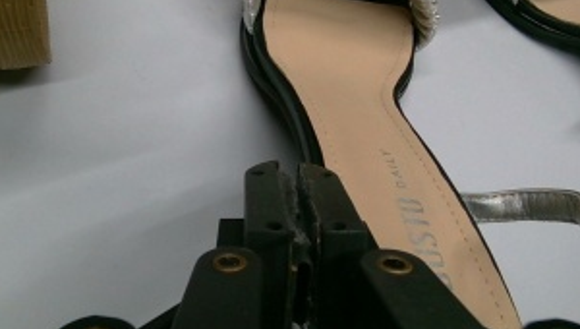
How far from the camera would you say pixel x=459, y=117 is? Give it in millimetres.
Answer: Roughly 224 millimetres
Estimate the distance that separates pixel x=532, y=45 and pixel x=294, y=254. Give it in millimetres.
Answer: Roughly 272 millimetres
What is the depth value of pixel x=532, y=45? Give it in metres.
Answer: Roughly 0.287 metres
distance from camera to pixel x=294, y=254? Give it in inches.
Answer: Roughly 3.3 inches
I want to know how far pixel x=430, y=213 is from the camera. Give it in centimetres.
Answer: Roughly 10.6 centimetres
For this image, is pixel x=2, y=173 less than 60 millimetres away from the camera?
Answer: No
